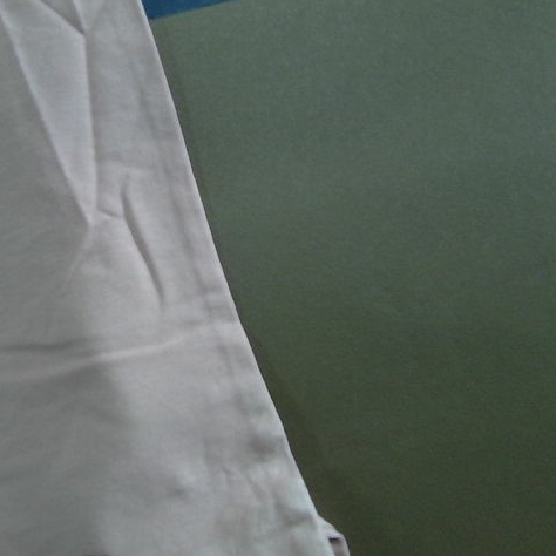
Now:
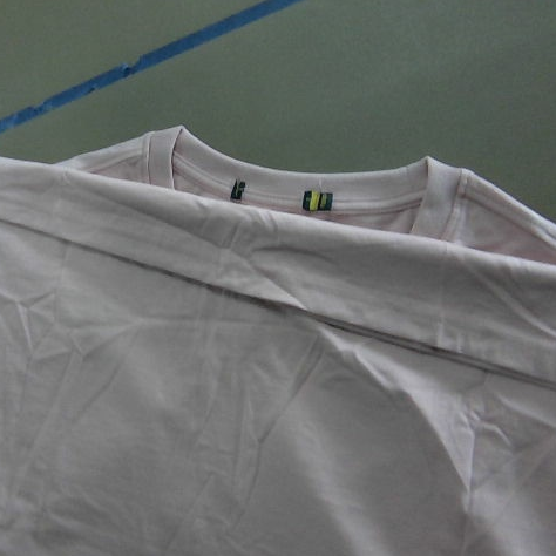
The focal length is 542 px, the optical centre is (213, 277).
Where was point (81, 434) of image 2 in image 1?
out of view
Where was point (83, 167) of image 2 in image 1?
out of view
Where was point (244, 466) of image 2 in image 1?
out of view
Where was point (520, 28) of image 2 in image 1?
out of view
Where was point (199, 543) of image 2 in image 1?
out of view
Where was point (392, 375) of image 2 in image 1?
out of view
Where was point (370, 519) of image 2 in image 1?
out of view
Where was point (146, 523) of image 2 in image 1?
out of view
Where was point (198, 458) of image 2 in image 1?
out of view
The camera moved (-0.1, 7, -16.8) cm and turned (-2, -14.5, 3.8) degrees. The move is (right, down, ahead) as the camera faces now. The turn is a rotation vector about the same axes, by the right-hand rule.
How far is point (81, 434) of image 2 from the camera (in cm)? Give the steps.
Same point in image 1: out of view, so can't triangulate
Depth by eye ≈ 36.1 cm
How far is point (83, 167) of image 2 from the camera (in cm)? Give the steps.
Same point in image 1: out of view, so can't triangulate
Depth by eye ≈ 37.3 cm
